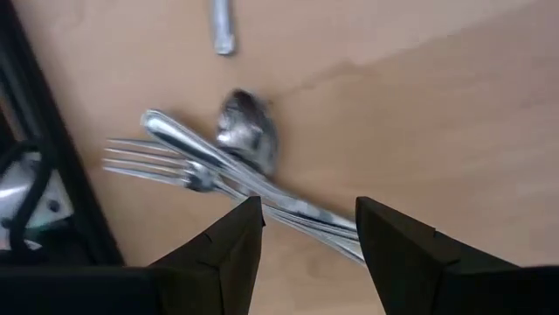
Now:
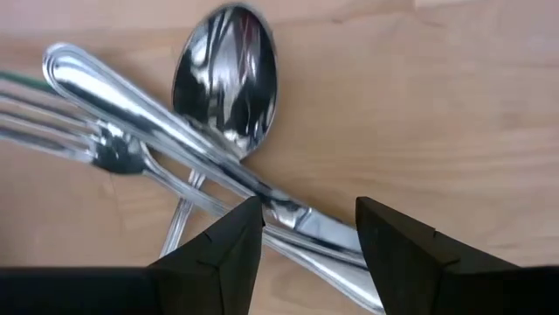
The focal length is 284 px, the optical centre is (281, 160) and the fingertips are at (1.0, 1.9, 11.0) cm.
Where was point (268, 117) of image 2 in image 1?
[270, 149]
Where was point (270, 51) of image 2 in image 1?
[262, 113]
